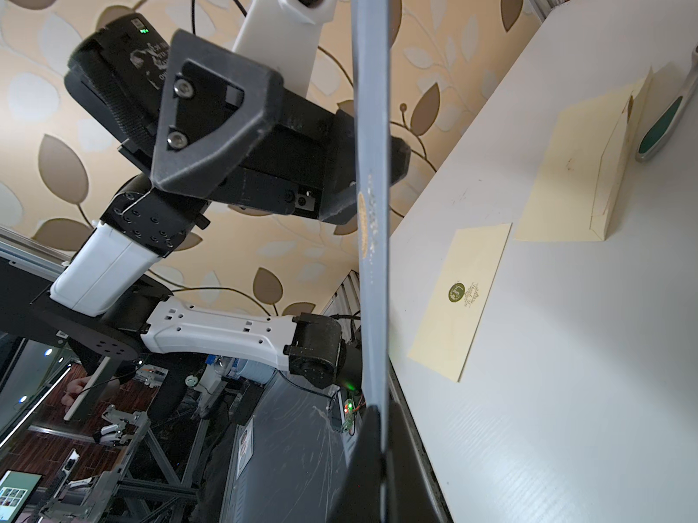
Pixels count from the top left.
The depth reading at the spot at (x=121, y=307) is 16.2 inches.
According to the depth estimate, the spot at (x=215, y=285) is 29.8 inches from the camera.
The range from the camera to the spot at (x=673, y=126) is 10.3 inches.
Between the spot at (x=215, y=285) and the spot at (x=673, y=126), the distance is 33.0 inches.
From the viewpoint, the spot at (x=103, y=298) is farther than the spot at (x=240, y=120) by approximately 8.9 inches.
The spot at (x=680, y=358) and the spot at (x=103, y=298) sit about 21.3 inches from each other.
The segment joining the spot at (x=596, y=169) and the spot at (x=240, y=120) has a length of 15.5 inches.
